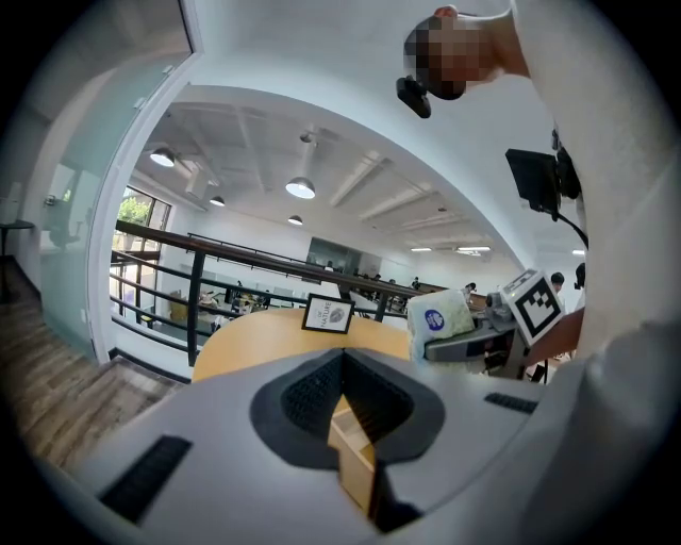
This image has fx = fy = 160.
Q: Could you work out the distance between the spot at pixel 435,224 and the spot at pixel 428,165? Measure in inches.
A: Roughly 155.1 inches in a straight line.
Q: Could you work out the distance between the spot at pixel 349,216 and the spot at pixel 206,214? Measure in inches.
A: Roughly 199.5 inches in a straight line.
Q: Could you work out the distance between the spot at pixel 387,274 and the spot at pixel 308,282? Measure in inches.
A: Roughly 116.5 inches in a straight line.
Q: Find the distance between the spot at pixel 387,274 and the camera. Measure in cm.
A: The camera is 579.1 centimetres from the spot at pixel 387,274.
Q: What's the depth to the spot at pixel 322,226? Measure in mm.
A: About 5594 millimetres.
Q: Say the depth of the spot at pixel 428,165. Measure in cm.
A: 106.7 centimetres or so.
